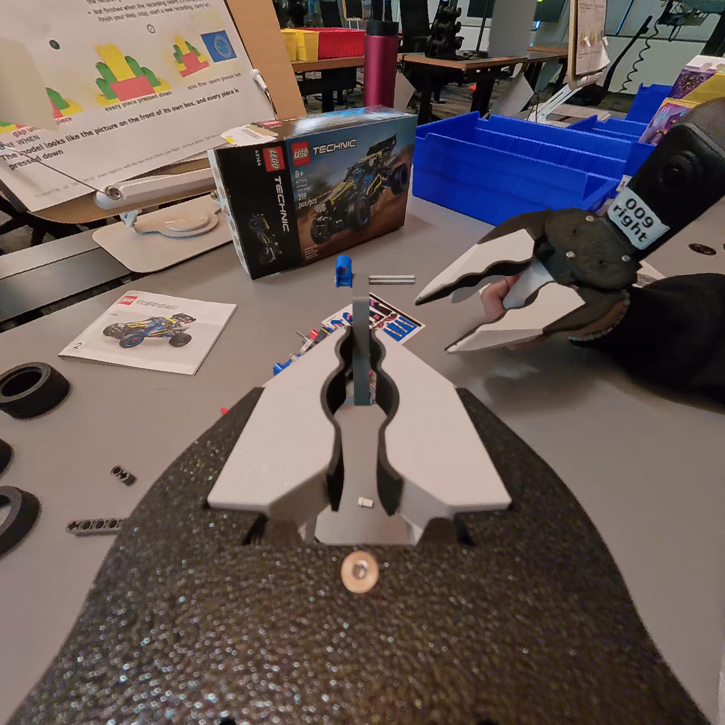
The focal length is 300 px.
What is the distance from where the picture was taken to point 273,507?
0.064 m

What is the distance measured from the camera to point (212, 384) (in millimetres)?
277

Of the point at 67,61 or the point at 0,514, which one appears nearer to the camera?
the point at 0,514

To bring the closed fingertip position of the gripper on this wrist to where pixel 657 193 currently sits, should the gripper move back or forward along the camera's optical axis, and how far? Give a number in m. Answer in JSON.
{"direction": "forward", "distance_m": 0.035}

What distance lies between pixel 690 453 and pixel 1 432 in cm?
55.0

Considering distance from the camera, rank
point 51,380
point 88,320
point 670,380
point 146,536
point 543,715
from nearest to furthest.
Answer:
point 543,715, point 146,536, point 51,380, point 670,380, point 88,320

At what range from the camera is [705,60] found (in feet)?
1.746

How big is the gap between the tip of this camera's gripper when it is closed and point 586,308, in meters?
0.165

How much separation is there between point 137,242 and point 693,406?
2.200 feet

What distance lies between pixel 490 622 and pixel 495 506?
0.023 m

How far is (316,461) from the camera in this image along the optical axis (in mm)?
73

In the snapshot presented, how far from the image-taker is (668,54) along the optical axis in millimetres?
4007

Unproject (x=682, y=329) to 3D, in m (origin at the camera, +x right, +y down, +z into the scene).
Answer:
(0.276, -0.029, 0.262)

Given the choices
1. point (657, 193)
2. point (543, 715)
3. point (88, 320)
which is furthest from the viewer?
point (88, 320)

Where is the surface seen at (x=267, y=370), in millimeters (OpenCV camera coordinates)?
(-91, 8, 290)

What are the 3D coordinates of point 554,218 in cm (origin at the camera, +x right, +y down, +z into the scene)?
(14.6, -10.9, 23.1)

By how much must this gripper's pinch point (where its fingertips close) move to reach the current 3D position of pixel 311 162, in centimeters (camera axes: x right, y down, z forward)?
(-5.5, -20.3, 17.7)

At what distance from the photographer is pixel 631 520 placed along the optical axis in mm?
211

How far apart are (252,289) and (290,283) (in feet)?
0.153

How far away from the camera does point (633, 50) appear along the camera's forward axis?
4.152 m

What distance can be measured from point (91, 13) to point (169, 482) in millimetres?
443

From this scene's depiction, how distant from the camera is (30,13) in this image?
251 mm

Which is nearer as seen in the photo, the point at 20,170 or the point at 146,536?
the point at 146,536

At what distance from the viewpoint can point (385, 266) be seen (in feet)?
1.363

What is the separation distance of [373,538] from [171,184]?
0.382 metres

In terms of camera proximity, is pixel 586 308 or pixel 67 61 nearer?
pixel 586 308

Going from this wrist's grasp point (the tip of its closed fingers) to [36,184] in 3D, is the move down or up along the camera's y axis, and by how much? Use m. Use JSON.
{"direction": "up", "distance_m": 0.142}
